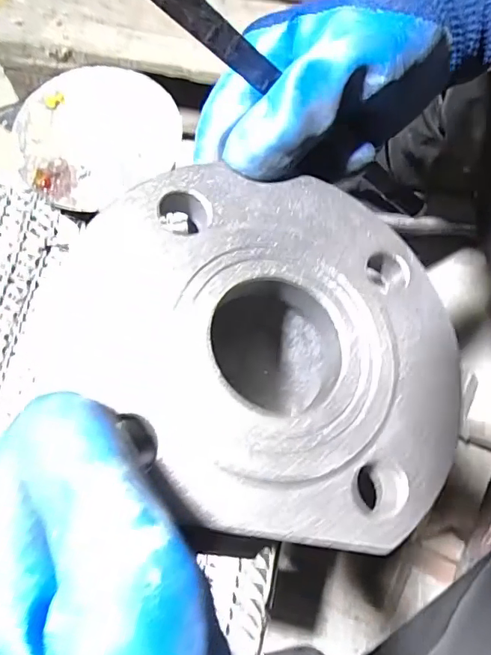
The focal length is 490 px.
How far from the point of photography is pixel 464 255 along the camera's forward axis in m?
0.714

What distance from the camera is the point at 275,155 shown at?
7.65 inches

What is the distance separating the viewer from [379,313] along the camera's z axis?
0.643 feet

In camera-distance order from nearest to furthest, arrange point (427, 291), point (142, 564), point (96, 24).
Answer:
point (142, 564), point (427, 291), point (96, 24)

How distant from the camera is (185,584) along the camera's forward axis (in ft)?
0.394

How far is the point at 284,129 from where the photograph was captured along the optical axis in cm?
18.7

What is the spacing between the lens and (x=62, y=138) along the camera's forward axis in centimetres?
47.9

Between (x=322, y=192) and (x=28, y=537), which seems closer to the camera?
(x=28, y=537)

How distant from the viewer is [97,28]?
0.627 metres

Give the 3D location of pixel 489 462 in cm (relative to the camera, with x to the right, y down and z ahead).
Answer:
(31.4, 17.4, 62.5)

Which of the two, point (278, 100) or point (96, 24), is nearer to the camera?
point (278, 100)

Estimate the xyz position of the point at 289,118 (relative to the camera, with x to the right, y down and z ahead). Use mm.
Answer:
(17, -79, 185)

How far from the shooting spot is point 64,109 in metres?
0.494

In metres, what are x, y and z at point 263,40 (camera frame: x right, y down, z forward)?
(0.007, -0.118, 0.200)

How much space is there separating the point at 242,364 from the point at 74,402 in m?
0.114

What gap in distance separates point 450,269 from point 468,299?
0.083 m

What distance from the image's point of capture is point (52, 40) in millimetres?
624

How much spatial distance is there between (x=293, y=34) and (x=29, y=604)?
21.1 centimetres

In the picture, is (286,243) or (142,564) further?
(286,243)

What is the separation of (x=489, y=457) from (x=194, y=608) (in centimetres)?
61.1

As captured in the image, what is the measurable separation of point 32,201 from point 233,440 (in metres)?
0.442

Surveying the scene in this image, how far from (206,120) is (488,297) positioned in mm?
567

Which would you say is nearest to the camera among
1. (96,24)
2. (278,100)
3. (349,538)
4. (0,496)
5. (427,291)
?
(0,496)
